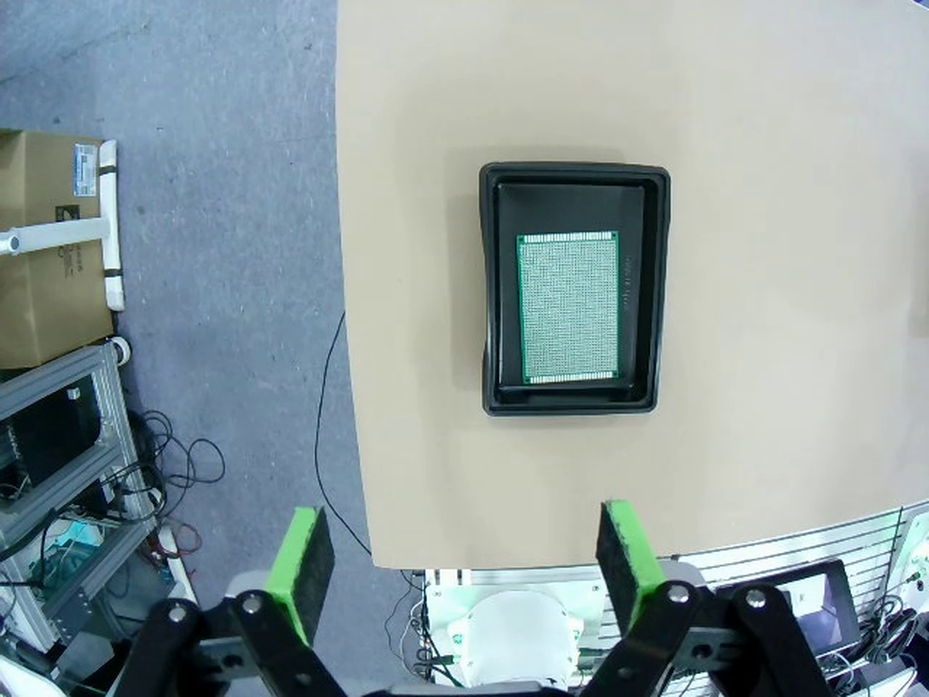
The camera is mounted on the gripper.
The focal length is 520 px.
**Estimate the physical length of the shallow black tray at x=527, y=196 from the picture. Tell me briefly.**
It's 18.8 centimeters long.

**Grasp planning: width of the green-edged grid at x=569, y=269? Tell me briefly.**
Roughly 8.0 centimeters.

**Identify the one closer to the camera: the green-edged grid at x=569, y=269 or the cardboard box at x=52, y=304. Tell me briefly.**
Looks like the green-edged grid.

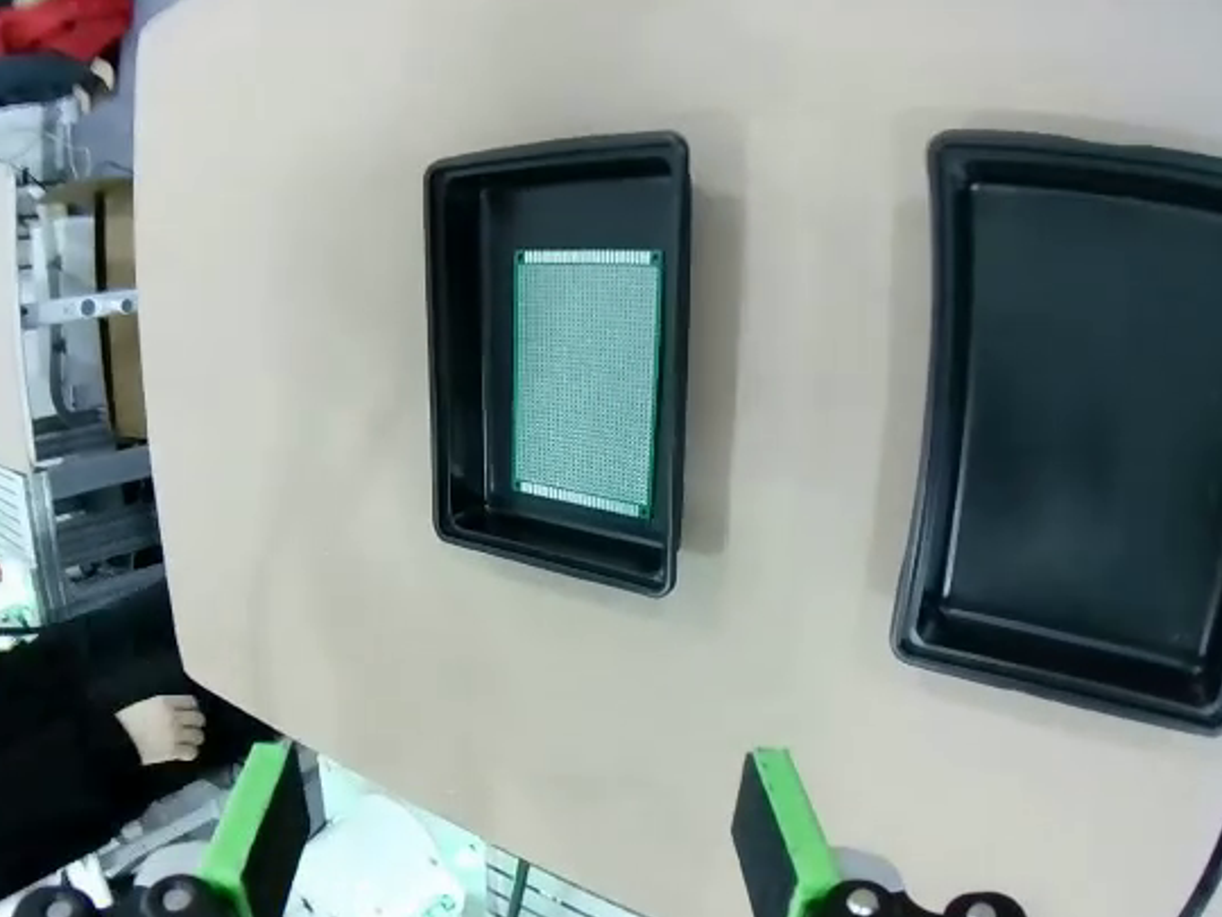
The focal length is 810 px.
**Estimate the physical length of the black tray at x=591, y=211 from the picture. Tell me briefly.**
It's 18.9 centimeters long.

